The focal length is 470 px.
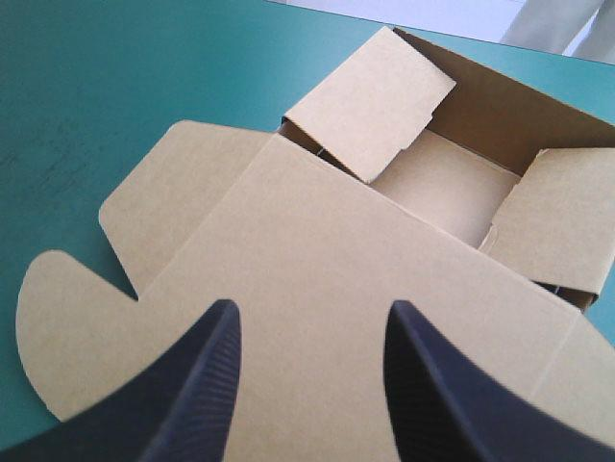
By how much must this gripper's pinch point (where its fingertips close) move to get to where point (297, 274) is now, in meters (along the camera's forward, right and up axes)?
(0.238, -0.008, -0.018)

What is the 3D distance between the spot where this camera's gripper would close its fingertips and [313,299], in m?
0.230

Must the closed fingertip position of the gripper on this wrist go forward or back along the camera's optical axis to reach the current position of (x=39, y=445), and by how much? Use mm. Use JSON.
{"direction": "back", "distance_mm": 61}

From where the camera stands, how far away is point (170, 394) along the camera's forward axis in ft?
0.253

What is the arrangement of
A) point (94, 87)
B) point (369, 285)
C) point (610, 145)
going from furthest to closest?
point (94, 87), point (610, 145), point (369, 285)

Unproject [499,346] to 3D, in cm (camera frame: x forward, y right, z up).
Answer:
(32.0, 12.9, -9.2)

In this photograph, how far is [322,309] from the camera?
0.345 m

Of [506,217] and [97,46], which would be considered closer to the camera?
[506,217]

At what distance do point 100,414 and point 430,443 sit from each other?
55 millimetres

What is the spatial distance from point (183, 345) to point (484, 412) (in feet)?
0.184

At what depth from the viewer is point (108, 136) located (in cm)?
53.5

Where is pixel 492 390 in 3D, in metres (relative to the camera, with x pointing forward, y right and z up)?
(0.080, 0.031, -0.030)

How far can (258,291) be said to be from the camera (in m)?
0.362

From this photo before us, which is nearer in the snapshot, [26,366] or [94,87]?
[26,366]

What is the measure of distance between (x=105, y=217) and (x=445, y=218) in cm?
34.0

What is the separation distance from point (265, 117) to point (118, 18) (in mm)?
279

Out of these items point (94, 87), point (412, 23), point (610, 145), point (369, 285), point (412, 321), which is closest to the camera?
point (412, 321)

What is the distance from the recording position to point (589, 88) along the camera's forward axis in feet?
2.127

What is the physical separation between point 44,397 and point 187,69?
16.10 inches

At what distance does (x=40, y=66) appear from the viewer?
594 mm

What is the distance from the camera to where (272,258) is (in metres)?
0.371

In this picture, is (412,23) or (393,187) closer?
(393,187)

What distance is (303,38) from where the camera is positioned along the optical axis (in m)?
0.669

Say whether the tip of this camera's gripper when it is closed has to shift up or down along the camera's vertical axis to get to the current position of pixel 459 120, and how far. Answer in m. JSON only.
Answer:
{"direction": "up", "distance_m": 0.131}

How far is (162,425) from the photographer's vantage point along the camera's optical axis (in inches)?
2.66

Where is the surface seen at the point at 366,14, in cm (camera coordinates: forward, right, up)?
(72.9, 9.2, 29.5)

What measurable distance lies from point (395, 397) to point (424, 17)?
0.733 m
